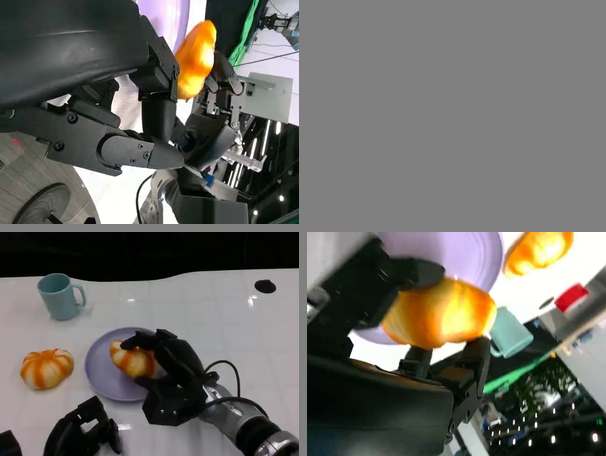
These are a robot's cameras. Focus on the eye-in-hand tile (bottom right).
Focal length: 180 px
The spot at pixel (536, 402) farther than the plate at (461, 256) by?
Approximately 12.0 feet.
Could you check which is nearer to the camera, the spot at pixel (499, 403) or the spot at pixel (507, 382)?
The spot at pixel (507, 382), it seems.
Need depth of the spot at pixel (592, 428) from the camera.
13.9 feet.
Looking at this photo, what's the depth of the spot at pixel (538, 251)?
It's 0.8 feet away.
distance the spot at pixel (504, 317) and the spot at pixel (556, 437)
Around 17.6 feet, point to point.
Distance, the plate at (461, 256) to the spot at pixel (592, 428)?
roughly 18.1 feet
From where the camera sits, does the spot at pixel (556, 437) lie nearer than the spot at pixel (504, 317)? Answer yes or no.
no
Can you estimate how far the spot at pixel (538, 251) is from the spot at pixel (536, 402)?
About 13.7 feet apart.
